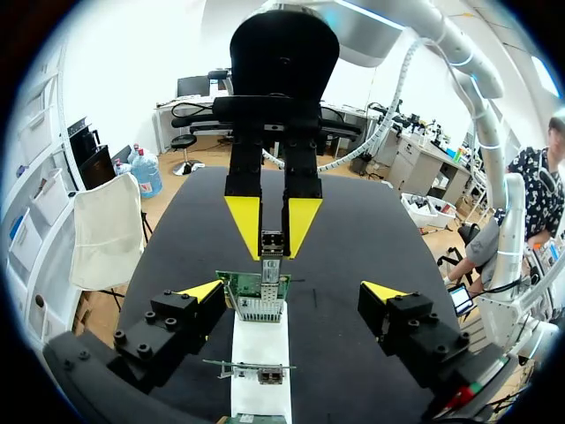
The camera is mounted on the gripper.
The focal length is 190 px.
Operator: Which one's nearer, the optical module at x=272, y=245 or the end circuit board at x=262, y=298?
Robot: optical module
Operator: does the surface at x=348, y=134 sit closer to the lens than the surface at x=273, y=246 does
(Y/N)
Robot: N
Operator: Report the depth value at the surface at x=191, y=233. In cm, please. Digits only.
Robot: 35.1
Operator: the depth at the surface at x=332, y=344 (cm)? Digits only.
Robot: 23.0
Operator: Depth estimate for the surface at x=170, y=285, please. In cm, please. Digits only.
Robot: 25.9
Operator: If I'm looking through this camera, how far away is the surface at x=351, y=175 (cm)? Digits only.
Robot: 228.1
